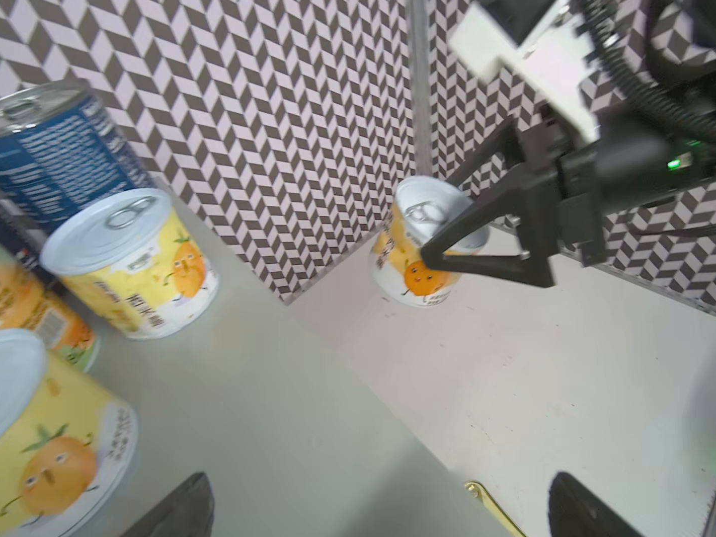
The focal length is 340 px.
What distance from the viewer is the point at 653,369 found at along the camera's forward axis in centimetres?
48.7

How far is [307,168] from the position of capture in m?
0.695

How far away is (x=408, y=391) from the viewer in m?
0.540

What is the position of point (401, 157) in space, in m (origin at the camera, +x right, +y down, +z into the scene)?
(0.116, -0.257, 0.870)

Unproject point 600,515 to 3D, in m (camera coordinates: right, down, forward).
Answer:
(0.051, 0.049, 0.065)

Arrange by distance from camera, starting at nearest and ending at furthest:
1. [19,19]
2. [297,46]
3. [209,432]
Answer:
[209,432]
[19,19]
[297,46]

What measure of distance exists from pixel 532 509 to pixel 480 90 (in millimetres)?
711

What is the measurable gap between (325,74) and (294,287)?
410mm

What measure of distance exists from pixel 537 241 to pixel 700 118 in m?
0.088

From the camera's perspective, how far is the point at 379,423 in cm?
16.2

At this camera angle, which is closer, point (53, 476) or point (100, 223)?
point (53, 476)

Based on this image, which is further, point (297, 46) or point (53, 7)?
point (297, 46)

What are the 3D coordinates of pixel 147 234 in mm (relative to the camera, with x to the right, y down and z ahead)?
(-121, -17, 204)

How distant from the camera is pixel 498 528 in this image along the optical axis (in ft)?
0.405

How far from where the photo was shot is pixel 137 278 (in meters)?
0.204

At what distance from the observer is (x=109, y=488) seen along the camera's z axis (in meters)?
0.162

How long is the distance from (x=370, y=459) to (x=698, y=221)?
0.724 m

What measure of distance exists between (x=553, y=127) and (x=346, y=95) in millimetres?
573

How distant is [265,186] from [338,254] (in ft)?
0.837

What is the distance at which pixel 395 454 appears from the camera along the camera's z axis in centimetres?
15.0

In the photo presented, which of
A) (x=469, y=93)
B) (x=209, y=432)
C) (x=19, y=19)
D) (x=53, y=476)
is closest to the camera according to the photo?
(x=53, y=476)

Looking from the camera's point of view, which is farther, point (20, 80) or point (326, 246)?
point (326, 246)

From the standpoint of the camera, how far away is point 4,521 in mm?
133
